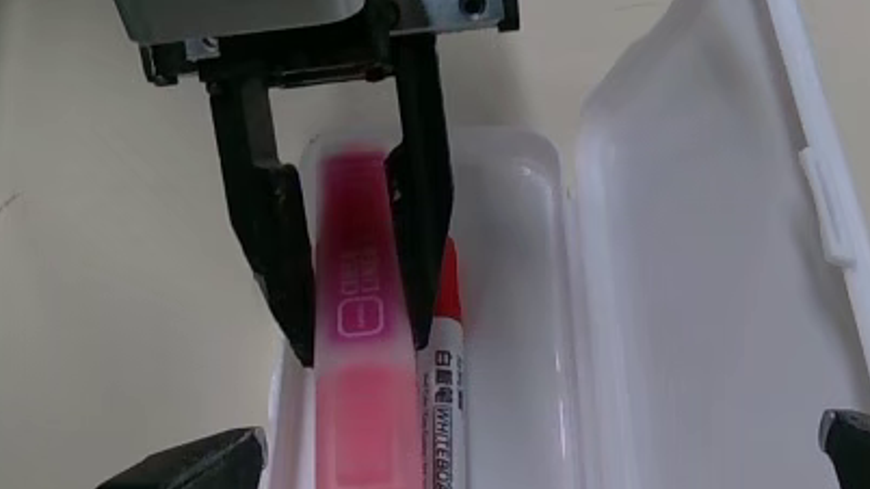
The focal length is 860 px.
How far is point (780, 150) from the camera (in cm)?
18.4
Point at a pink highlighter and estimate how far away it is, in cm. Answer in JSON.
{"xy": [368, 466], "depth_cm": 21.8}
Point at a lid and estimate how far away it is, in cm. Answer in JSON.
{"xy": [728, 282], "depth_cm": 19.7}
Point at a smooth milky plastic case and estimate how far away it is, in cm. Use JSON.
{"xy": [671, 321], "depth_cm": 21.9}
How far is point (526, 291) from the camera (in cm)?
26.0
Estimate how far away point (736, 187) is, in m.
0.198
